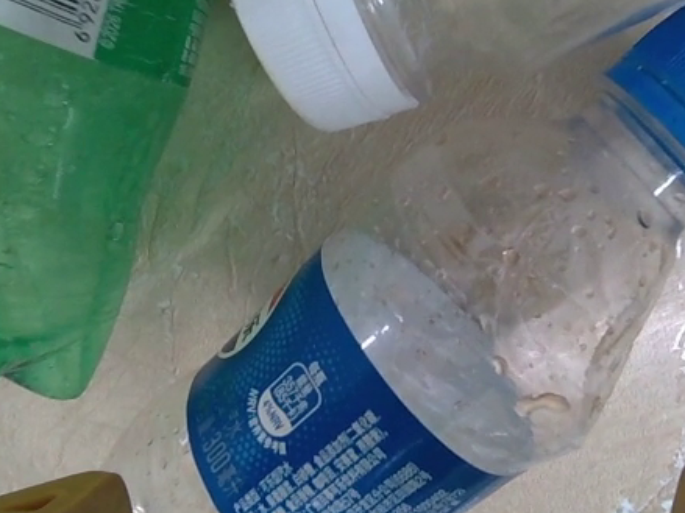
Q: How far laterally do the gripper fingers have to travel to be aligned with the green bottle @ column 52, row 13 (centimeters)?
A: My estimate is 5.0 cm left.
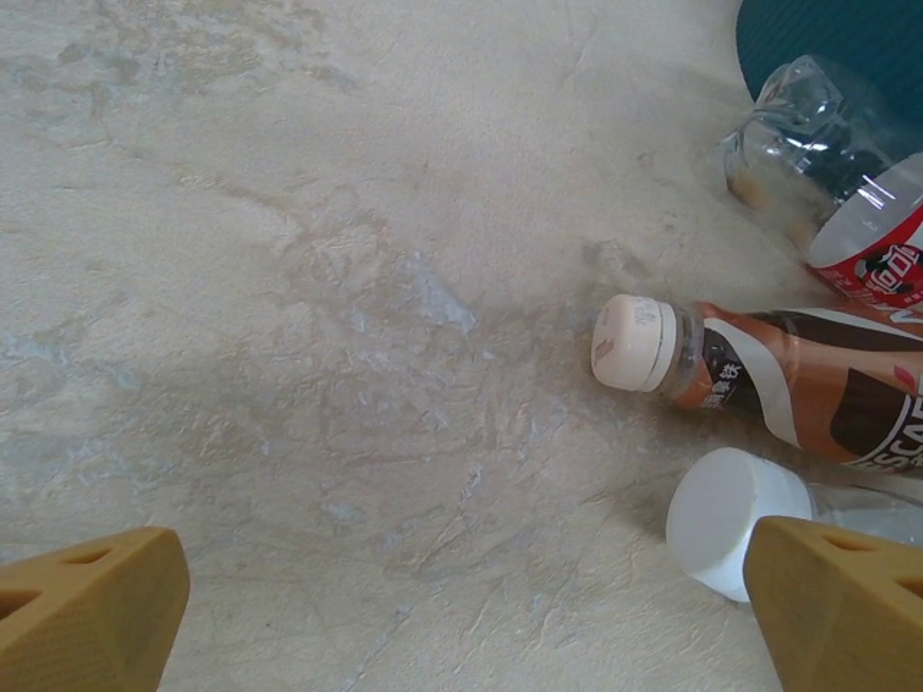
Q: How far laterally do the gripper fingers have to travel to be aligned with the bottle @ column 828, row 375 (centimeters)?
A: My estimate is 11.6 cm right.
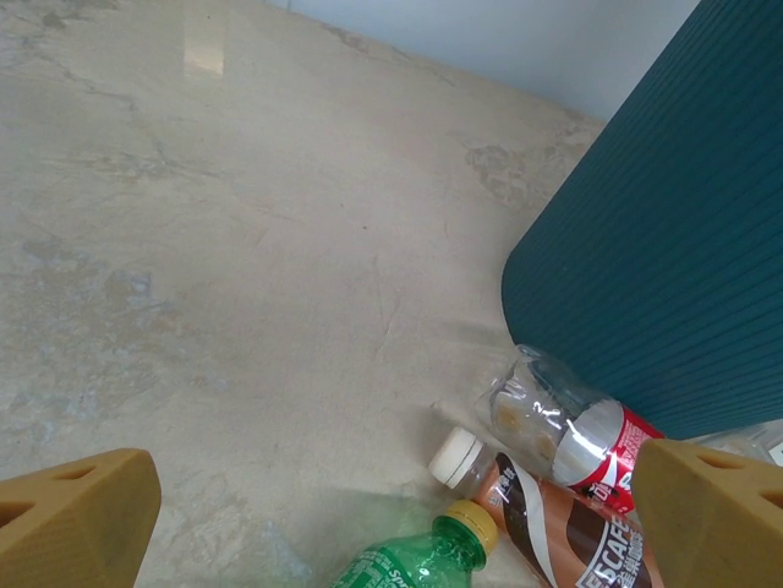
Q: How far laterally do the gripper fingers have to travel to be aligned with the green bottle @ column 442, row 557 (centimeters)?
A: My estimate is 2.5 cm right.
